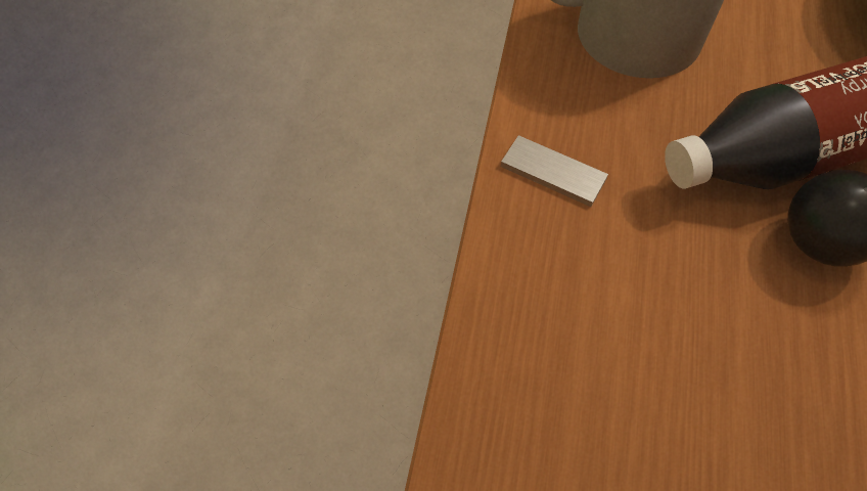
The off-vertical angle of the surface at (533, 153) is 90 deg.
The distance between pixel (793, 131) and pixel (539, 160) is 15 cm.
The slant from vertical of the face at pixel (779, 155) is 30 deg.
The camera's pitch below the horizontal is 59 deg.
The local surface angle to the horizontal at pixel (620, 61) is 89 deg.
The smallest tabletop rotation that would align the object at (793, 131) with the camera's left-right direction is 20 deg.
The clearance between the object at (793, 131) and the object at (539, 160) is 4 cm.
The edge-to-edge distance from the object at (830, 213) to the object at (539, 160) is 11 cm.
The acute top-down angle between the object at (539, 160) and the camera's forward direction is 61 deg.
